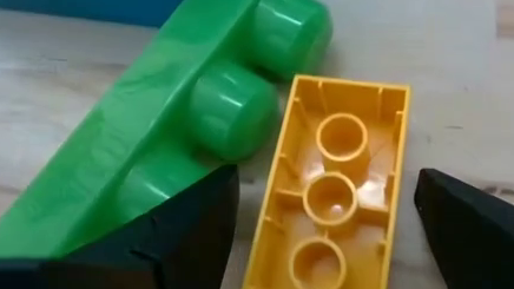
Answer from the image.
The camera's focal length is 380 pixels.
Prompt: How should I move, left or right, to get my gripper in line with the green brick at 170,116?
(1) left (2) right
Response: (1)

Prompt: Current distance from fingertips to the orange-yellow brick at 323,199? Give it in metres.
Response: 0.012 metres

